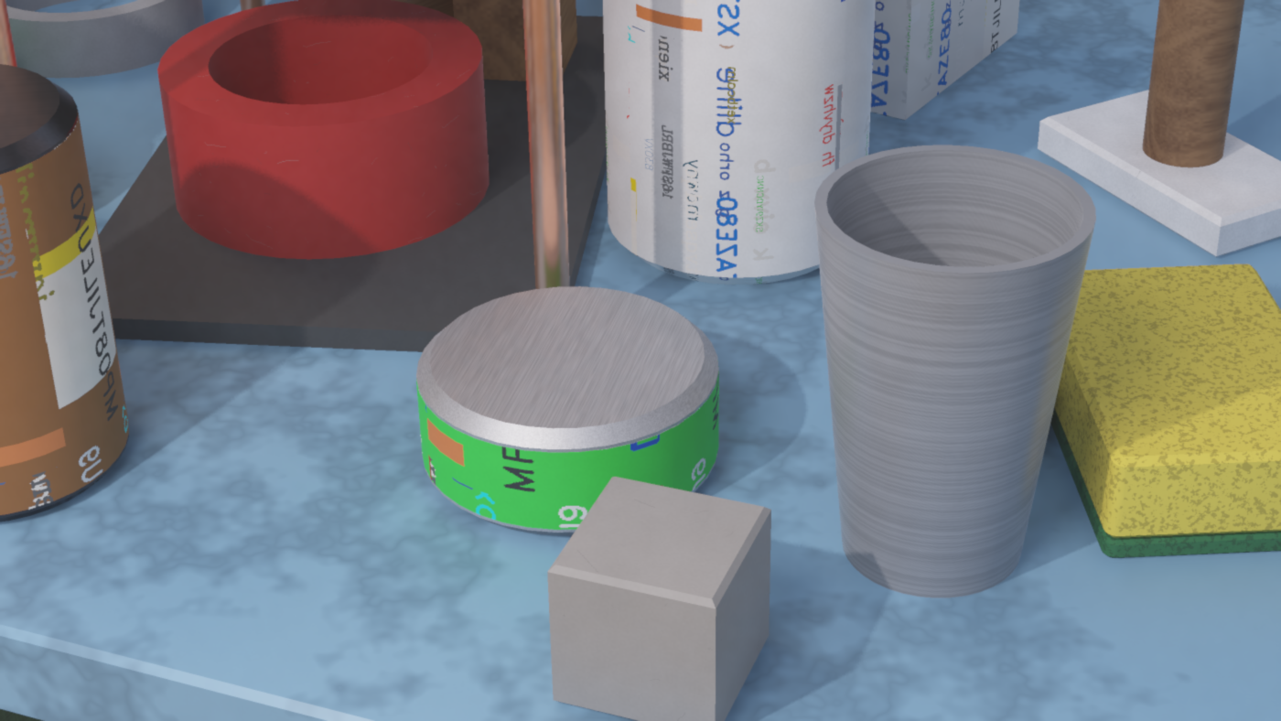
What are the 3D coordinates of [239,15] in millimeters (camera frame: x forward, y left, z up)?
(771, 143, 123)

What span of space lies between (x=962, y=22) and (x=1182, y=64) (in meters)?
0.126

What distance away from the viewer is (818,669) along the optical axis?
1.784ft

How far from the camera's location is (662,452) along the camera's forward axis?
23.06 inches

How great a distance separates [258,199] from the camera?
0.707 m

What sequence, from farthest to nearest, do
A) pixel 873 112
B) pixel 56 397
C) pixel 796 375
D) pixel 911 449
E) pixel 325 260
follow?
pixel 873 112 → pixel 325 260 → pixel 796 375 → pixel 56 397 → pixel 911 449

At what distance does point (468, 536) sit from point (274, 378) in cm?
10.6

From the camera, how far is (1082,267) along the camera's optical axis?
20.77 inches

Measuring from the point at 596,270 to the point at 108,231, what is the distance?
0.546 feet

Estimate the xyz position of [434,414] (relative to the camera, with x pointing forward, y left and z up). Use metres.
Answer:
(0.592, 0.056, -0.015)

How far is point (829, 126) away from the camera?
68.7cm

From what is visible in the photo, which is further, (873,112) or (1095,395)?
(873,112)

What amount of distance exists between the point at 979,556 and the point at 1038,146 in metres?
0.270

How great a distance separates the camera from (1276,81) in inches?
33.25

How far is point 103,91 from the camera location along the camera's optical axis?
85.2 centimetres

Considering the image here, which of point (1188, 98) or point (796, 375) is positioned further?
point (1188, 98)

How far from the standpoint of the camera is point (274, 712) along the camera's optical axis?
538 millimetres

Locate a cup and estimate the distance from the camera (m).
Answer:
[945, 353], 0.520 m
